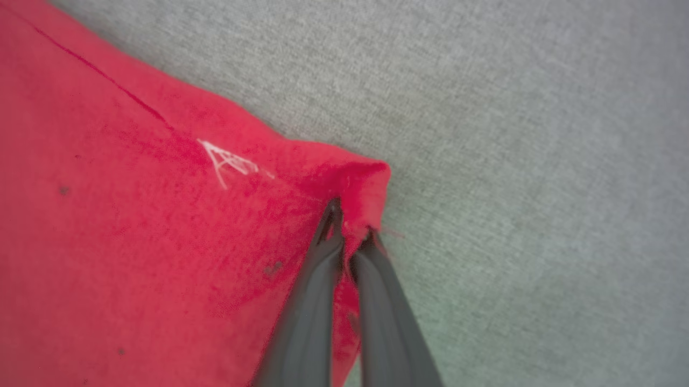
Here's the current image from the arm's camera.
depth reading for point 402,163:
0.097 m
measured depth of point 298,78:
0.094 m
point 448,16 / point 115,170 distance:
0.133 m
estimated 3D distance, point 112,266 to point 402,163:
0.111 m
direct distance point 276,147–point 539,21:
0.114 m
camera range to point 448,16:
0.098 m
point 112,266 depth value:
0.091 m
